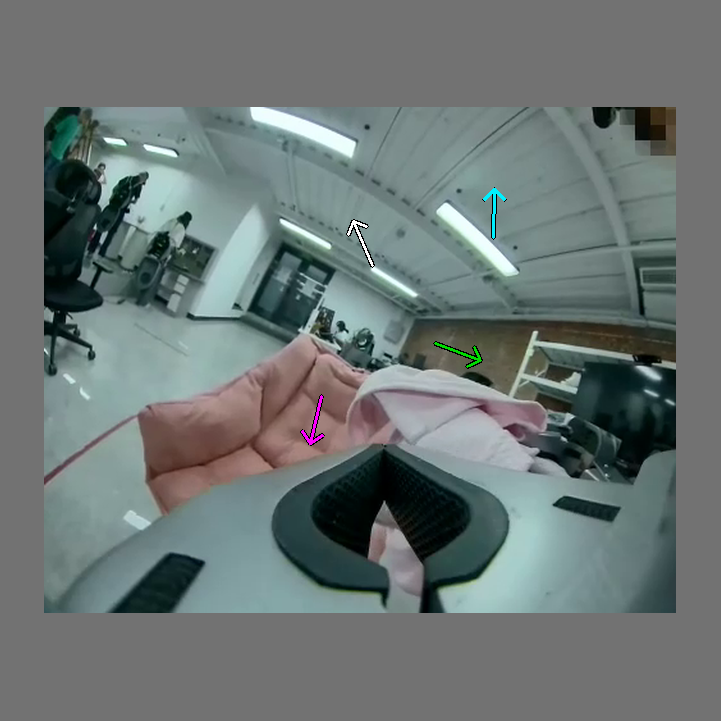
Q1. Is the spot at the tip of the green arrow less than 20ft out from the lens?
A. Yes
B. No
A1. A

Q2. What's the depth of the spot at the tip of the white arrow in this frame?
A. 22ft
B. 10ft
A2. B

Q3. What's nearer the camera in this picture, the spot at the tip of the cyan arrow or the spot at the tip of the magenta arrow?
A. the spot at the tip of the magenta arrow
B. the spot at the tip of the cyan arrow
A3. A

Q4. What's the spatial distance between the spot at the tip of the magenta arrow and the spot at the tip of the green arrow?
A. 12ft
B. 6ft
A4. A

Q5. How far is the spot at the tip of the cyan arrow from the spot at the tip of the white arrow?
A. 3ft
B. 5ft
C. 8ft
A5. C

